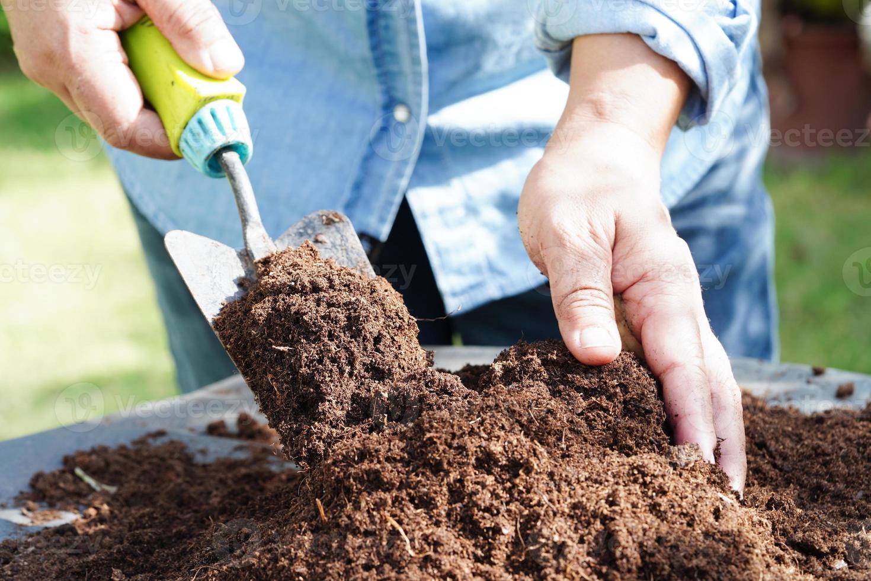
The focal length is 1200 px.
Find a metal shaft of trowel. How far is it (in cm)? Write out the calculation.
Location: (246, 206)
Opposite edges: (226, 149), (263, 256)
Apparent size = √((263 − 226)² + (256 − 149)²) = 113 px
True size ≈ 5.0 cm
Depth = focal length × true size ÷ apparent size = 1200 × 5.0 ÷ 113 = 53.1 cm
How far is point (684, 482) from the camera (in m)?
0.42
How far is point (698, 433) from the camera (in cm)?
44.7
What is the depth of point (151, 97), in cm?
54.5
